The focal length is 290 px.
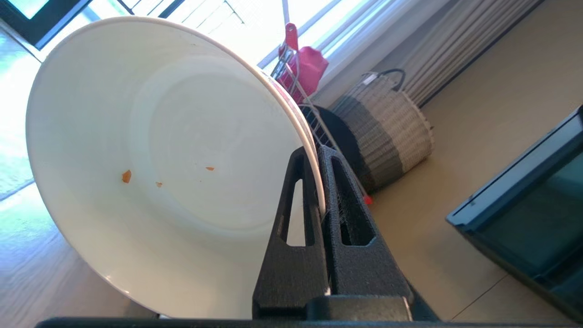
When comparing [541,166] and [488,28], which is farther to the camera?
[488,28]

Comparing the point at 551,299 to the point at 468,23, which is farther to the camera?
the point at 468,23

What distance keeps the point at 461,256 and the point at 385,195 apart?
32.6 cm

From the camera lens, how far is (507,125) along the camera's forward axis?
0.881 meters

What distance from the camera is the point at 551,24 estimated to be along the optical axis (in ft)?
3.309

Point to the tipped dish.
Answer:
(155, 164)

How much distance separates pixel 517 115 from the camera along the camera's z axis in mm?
878

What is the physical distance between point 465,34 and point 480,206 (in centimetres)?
71.3

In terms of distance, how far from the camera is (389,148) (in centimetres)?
95.3

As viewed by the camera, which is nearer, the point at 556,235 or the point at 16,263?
the point at 556,235

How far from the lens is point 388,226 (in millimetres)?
928

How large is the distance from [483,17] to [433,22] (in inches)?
6.72

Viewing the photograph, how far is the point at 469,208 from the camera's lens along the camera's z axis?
686mm

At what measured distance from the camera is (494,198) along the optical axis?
67.2cm

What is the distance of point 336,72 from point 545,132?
70.2cm

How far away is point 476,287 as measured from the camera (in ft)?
2.189

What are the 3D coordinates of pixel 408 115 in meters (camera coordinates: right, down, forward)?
(0.369, -0.165, 0.939)

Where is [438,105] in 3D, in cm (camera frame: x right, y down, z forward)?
(55.9, -23.9, 112.6)
